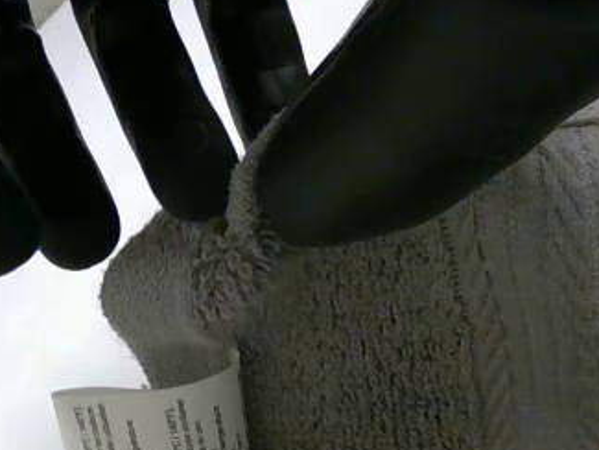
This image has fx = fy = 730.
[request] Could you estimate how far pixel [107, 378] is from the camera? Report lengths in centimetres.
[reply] Its depth is about 28.8 cm.
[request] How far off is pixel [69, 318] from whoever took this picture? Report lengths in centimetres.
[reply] I'd estimate 33.3 cm.
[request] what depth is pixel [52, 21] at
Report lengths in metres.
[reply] It's 0.731 m away.
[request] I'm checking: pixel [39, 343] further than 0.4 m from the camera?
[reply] No.
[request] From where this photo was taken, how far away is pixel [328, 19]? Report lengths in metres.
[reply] Somewhere near 0.430 m.
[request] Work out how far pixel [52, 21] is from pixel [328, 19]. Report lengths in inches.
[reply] Around 16.3 in.
